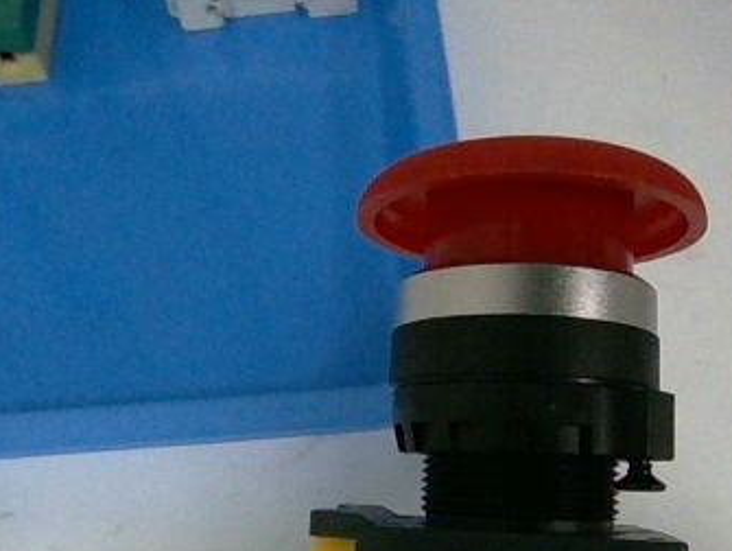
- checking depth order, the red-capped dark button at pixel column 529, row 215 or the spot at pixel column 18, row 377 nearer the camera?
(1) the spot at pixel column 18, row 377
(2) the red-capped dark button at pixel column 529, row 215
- 2
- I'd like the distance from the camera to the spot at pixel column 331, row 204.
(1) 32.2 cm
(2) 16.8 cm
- 1
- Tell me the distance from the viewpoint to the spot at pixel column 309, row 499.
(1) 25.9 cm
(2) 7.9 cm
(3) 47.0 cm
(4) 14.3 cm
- 1
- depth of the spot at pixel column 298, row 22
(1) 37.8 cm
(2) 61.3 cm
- 1
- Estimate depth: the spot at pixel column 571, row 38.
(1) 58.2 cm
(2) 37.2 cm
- 2
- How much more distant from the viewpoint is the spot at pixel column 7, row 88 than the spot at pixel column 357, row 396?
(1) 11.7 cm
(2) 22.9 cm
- 1
